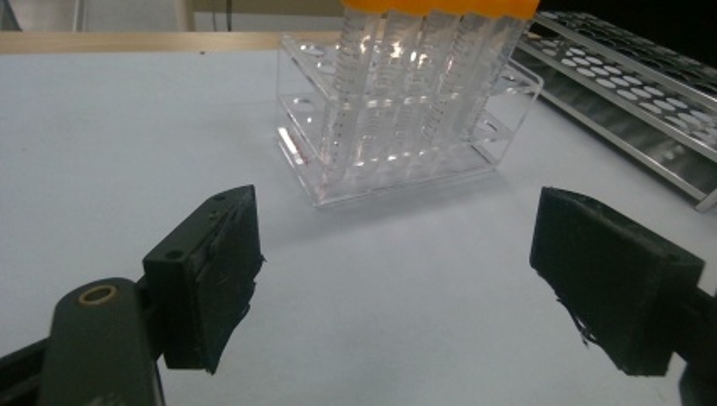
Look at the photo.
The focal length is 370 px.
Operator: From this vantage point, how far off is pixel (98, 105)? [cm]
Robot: 25.7 cm
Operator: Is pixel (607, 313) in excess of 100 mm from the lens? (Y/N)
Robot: N
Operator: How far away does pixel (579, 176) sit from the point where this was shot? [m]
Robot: 0.302 m
